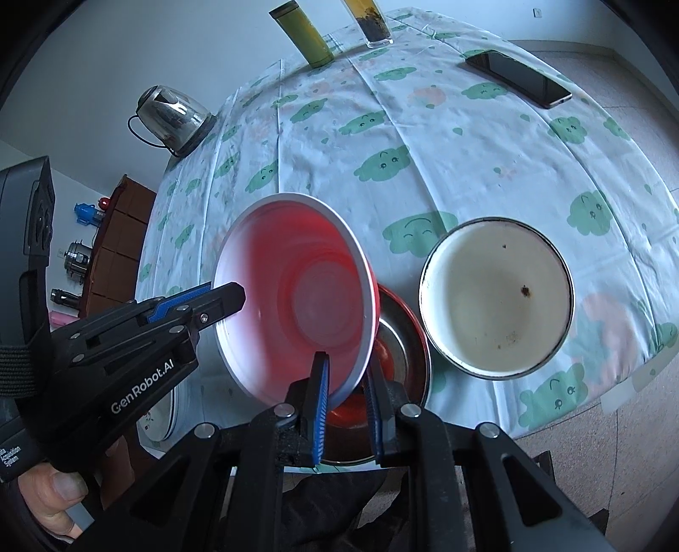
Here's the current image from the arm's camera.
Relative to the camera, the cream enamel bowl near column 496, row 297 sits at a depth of 7 inches.
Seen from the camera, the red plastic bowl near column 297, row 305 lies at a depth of 7 inches.
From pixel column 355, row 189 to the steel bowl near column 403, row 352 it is 7 inches.
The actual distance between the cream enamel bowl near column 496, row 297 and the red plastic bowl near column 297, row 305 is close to 6 inches.
